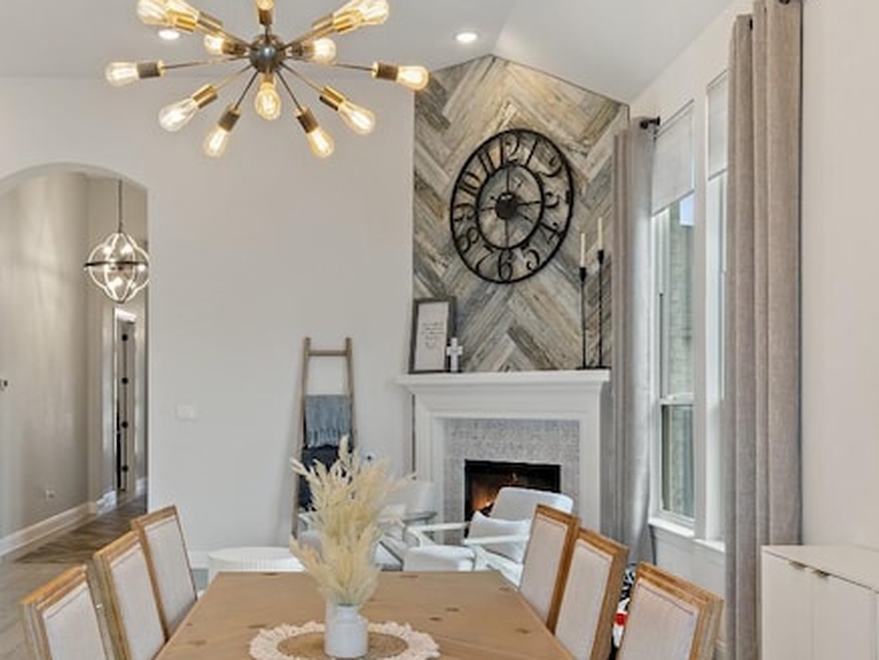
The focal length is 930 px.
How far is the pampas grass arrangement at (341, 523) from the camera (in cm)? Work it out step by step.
Opposite edges: (346, 439), (346, 605)
Physical size ≈ 35.0 cm
Size in the image = 605 - 439 = 166 px
Distance from the camera = focal length * physical size / size in the image = 930 * 35.0 / 166 = 196.1 cm
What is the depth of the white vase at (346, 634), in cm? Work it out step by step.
Opposite edges: (346, 603), (346, 659)
Physical size ≈ 11.8 cm
Size in the image = 659 - 603 = 56 px
Distance from the camera = focal length * physical size / size in the image = 930 * 11.8 / 56 = 196.0 cm
